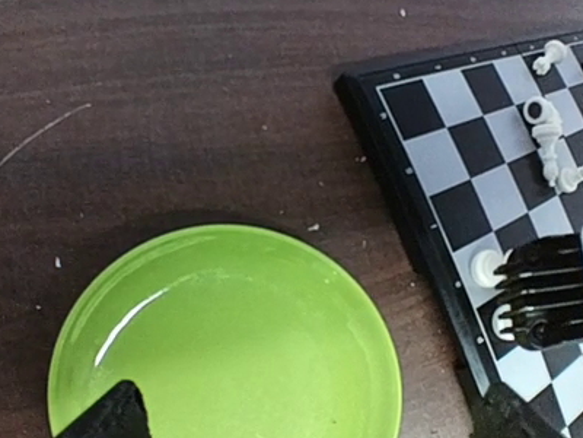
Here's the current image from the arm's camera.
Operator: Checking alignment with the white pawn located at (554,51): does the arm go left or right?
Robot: right
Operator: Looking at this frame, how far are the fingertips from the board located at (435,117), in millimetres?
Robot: 201 mm
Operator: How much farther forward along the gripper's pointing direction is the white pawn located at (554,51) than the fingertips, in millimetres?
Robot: 252 mm
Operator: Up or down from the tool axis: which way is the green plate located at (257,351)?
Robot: down
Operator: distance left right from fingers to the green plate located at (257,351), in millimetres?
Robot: left by 24 mm
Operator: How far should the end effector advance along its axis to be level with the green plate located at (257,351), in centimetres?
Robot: 8.8 cm
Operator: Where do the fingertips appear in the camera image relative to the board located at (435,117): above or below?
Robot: below
